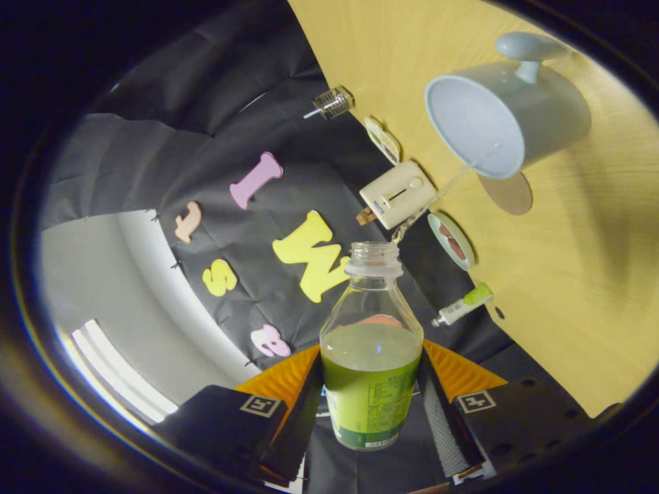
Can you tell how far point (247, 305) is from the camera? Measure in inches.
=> 45.3 inches
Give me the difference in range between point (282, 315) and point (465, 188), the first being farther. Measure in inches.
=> 27.1 inches
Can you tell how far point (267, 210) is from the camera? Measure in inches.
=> 37.6 inches
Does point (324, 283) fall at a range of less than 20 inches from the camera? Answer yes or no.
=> No
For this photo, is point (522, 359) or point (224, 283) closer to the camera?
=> Point (522, 359)
